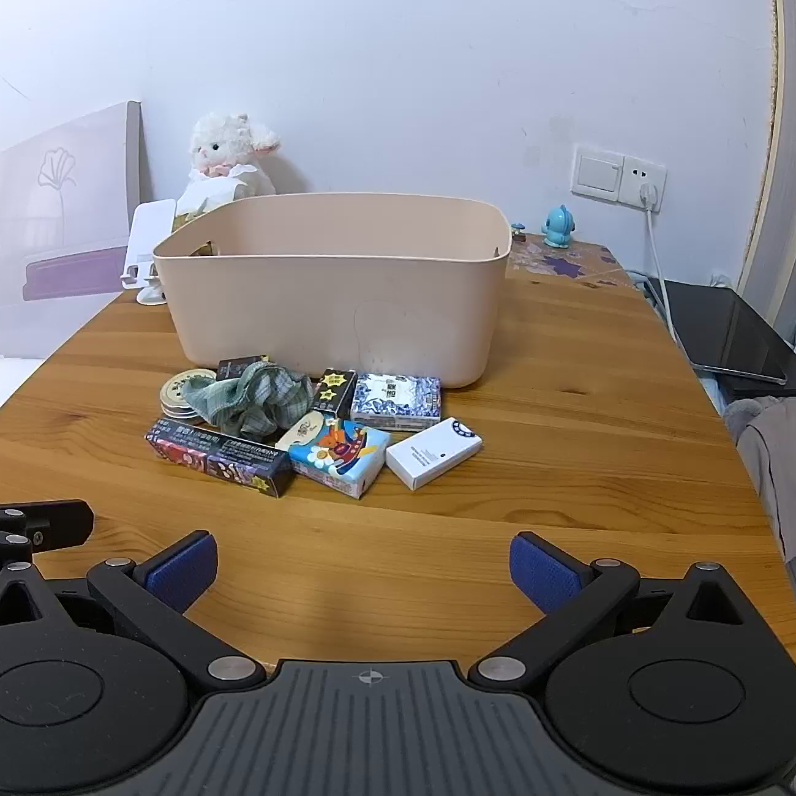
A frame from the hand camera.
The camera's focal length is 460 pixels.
> If the colourful tissue pack seen at (340, 457) and the blue figurine seen at (558, 225) were slid sideways until both sat on one line of sight from the camera, which would block the view of the other, the blue figurine seen at (558, 225) or the colourful tissue pack seen at (340, 457)? Return JSON.
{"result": "the colourful tissue pack"}
> If each had a box made to fit it snugly and you swapped their boxes, which would not fit in its new box, the blue-white patterned box seen at (396, 398) or the beige plastic bin seen at (337, 294)? Return JSON.
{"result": "the beige plastic bin"}
> Splitting the image down the middle and listing items per half, on which half's list, right or left, does the green checked cloth seen at (257, 398) appear? Return JSON.
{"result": "left"}
> Where should a robot be, left or right of the green checked cloth seen at (257, 398), to pull it away from the side edge of the picture it's nearest? Return JSON.
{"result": "right"}
